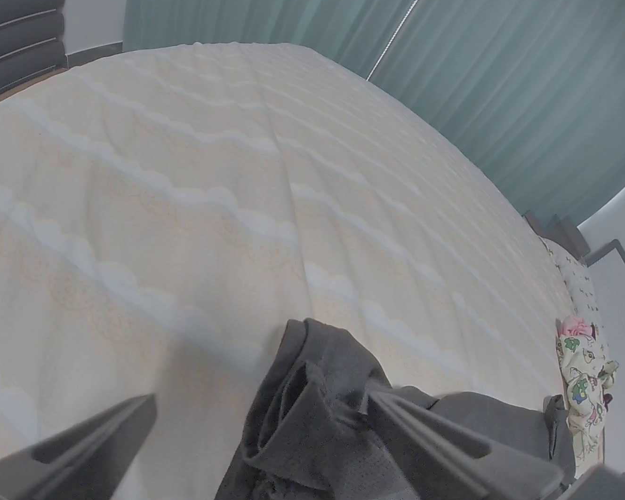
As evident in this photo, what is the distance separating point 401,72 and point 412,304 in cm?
142.3

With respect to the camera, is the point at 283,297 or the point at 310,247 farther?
the point at 310,247

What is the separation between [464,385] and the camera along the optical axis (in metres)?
0.180

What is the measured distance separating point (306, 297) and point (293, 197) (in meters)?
0.091

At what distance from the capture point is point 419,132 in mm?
700

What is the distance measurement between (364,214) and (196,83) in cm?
27.2

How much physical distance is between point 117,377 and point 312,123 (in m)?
0.351

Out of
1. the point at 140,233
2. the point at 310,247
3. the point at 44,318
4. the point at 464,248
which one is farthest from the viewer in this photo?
the point at 464,248

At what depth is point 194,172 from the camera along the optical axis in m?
0.168

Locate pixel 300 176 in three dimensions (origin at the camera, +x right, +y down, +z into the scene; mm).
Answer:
(-10, -68, 226)

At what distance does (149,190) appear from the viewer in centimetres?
14.0

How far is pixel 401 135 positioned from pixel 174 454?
647 millimetres

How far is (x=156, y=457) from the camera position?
0.064 metres

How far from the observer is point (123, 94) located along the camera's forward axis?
18.9cm

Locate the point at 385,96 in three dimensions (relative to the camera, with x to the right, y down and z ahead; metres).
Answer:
(0.293, -0.579, 0.866)

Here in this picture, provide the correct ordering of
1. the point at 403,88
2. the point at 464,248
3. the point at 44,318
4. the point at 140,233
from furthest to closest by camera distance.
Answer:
the point at 403,88 → the point at 464,248 → the point at 140,233 → the point at 44,318

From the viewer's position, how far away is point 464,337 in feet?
0.713

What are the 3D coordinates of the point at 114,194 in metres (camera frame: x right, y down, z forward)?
(-0.123, -0.039, 0.124)

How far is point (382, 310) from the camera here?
0.175 meters

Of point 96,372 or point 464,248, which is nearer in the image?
point 96,372

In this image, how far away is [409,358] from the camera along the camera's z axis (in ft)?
0.534

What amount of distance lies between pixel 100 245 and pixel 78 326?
0.047 meters
